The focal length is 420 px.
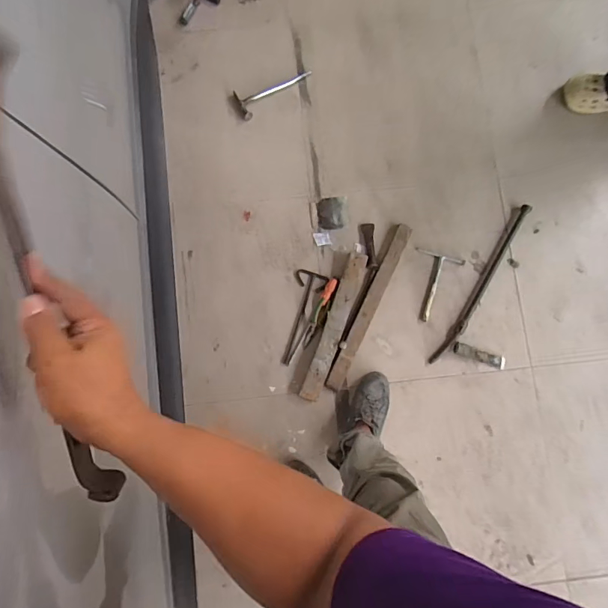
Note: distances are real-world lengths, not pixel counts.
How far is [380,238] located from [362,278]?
138 millimetres

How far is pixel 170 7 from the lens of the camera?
1337 millimetres

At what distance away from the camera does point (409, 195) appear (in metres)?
1.268

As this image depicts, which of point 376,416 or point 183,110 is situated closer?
point 376,416

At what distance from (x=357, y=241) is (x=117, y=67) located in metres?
0.743

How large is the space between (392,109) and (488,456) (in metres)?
1.065

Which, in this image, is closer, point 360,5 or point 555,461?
point 555,461

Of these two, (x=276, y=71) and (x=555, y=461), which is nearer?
(x=555, y=461)

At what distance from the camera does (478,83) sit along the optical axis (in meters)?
1.277

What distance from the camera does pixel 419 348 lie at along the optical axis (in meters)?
1.234

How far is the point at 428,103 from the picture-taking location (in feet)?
4.144

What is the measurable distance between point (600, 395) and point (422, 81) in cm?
106.0

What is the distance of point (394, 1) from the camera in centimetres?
134.3

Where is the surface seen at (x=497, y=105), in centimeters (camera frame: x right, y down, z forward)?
(58.4, -59.7, 126.8)

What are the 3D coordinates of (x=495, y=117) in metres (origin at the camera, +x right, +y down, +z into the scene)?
(0.574, -0.558, 1.262)

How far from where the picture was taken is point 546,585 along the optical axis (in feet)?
3.824

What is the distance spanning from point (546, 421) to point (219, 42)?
152.4 centimetres

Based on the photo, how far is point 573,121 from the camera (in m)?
1.257

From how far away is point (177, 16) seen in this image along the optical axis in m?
1.339

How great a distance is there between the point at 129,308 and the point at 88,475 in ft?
1.493

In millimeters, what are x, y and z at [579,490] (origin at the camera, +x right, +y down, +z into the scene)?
(788, 532, 1201)
